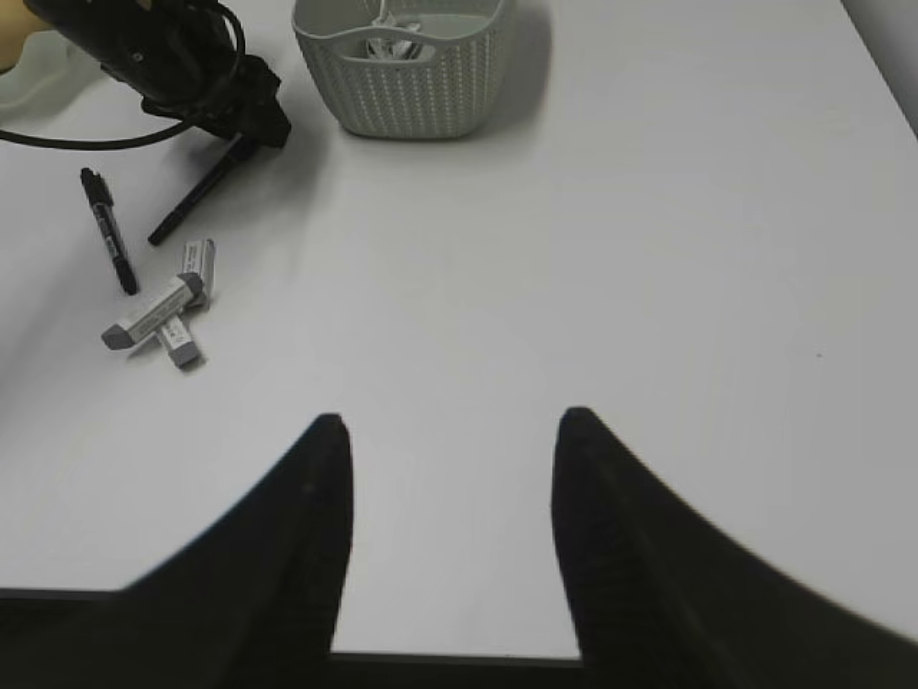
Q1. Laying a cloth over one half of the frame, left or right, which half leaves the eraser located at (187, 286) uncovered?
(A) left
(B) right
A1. B

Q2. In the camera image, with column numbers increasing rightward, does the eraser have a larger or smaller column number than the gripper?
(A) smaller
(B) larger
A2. A

